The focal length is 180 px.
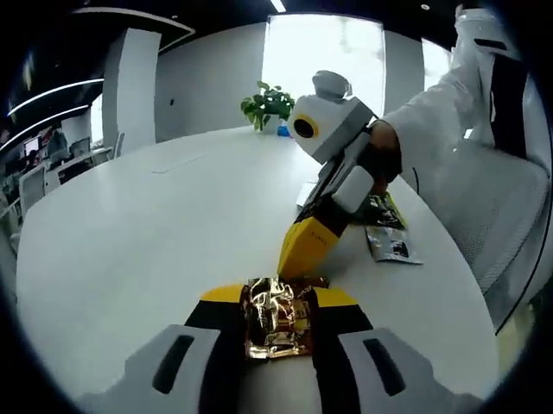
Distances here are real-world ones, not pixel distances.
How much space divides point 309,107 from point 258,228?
0.134 metres

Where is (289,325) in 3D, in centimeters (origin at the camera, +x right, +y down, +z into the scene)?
(0.6, 6.7, 8.7)

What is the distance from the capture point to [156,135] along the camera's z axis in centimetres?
294.3

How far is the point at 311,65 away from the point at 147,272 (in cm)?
286.2

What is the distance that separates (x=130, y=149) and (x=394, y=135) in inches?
121.55

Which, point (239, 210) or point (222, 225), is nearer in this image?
point (222, 225)

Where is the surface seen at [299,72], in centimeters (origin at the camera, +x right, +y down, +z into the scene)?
(27.8, -192.3, 210.5)

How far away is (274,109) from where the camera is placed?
1.001 meters

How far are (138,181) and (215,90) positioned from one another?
2.900 m

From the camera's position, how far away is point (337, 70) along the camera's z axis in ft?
6.393

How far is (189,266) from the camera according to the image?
14.0 cm

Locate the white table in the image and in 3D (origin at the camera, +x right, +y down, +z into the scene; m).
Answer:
[155,233], at (-0.141, 0.030, 0.172)

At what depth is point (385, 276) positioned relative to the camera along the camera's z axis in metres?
0.136

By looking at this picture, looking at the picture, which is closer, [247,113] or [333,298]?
[333,298]

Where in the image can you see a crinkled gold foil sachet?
[276, 316]

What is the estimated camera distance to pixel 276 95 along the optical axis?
0.992 m

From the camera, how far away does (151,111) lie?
2110mm

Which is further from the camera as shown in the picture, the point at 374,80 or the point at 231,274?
the point at 374,80

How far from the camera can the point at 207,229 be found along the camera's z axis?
7.39 inches
